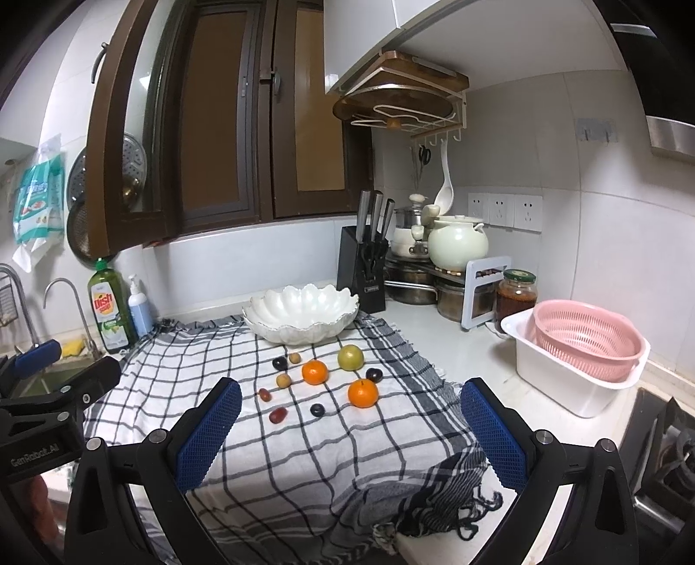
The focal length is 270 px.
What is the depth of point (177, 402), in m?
0.375
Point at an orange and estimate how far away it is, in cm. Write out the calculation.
Position in the image: (363, 393)
Edge pixels: (347, 393), (378, 393)
Size in pixels = 378 - 347 = 31 px
Physical size: about 4.6 cm
Distance from the camera = focal length * physical size / size in pixels = 270 * 4.6 / 31 = 40.1 cm
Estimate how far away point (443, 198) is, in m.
0.678
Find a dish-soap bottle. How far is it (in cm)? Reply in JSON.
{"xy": [138, 304], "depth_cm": 55.2}
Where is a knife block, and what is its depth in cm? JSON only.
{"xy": [353, 273], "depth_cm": 68.9}
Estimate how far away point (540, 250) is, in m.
0.538
